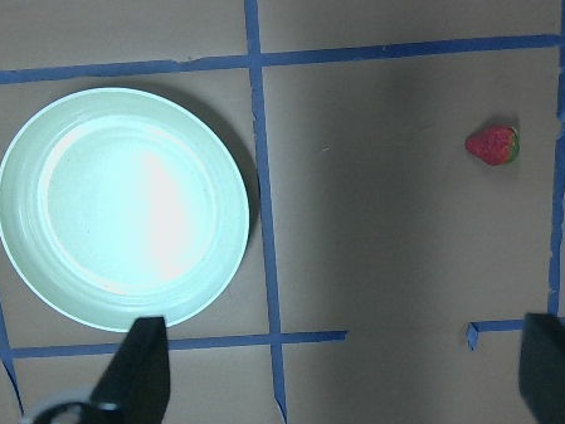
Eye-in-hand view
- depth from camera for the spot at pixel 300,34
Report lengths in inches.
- 17.3 in
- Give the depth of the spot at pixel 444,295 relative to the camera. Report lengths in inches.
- 19.6 in
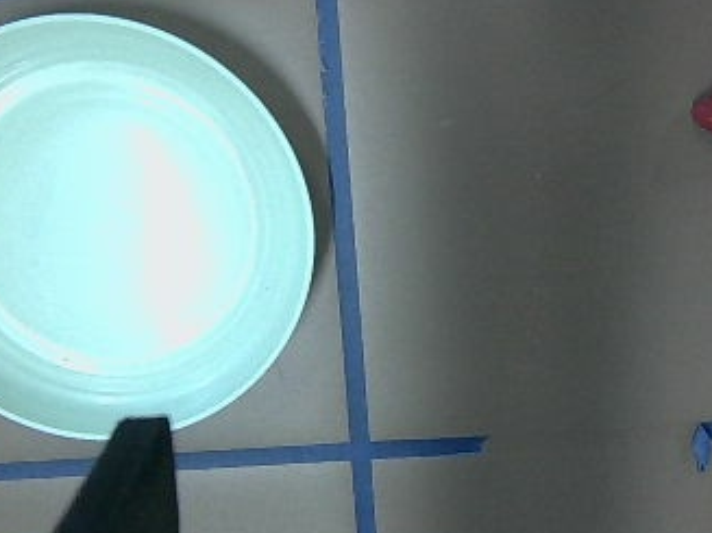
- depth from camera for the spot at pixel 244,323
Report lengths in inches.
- 19.0 in
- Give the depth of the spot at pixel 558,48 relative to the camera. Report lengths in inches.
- 17.5 in
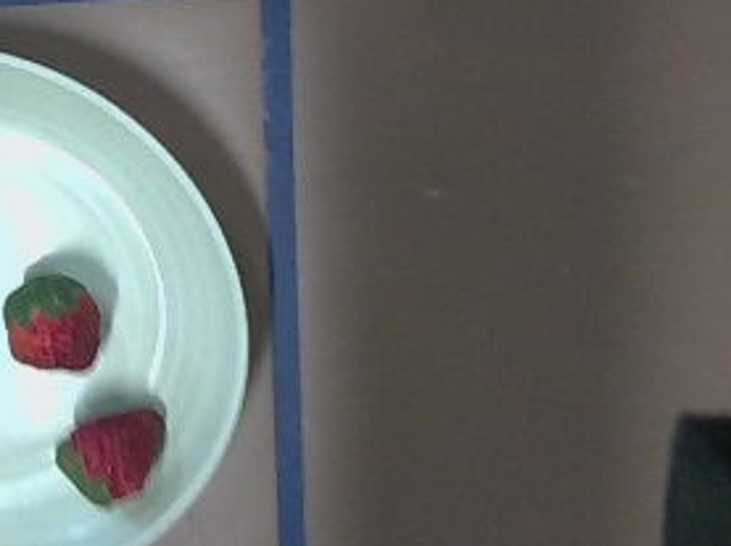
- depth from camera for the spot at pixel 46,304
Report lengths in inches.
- 15.2 in
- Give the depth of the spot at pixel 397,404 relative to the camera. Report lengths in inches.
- 17.0 in
